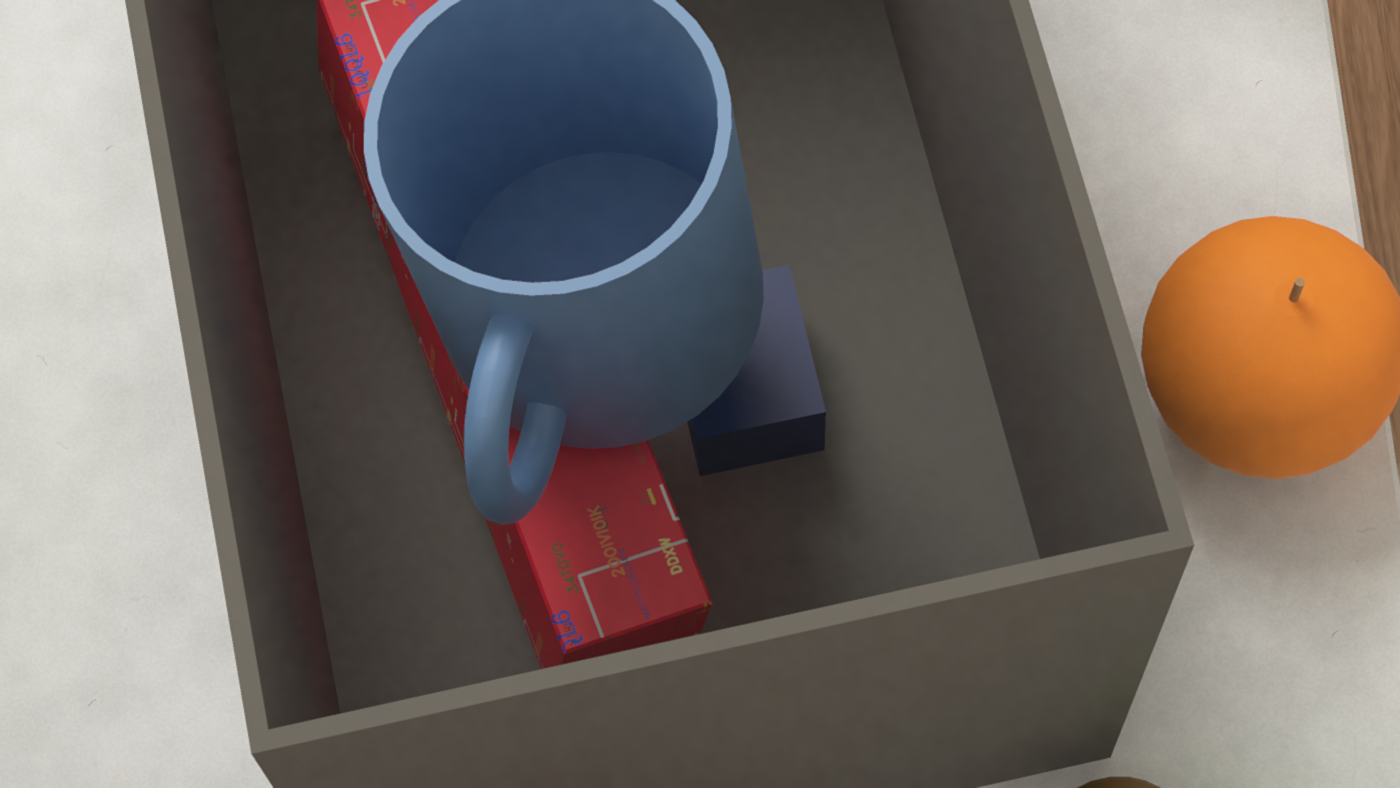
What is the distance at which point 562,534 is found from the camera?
72.5 cm

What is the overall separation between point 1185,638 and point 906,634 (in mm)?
178

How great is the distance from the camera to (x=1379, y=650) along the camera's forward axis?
2.539 ft

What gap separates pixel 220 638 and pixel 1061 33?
297mm

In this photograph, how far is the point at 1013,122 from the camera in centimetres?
68.5

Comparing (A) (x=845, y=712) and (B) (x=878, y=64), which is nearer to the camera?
(A) (x=845, y=712)

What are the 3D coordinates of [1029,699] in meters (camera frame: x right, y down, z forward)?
(0.078, 0.073, 0.693)

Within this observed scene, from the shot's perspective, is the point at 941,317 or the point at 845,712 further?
the point at 941,317

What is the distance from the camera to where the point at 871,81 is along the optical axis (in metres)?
0.839

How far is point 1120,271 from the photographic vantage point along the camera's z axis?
0.818 meters

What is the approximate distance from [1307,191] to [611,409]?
239mm

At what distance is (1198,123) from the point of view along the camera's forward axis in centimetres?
83.4

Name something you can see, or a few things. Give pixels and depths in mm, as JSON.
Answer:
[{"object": "mug", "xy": [562, 195], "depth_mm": 746}]

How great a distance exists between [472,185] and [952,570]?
16.8 centimetres

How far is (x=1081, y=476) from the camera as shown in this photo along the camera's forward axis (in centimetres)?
69.6

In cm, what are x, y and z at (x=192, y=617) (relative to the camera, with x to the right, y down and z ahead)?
(-13.7, 6.0, 78.7)

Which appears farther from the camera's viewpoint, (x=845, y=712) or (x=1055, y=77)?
(x=1055, y=77)

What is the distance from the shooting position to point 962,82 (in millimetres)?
743
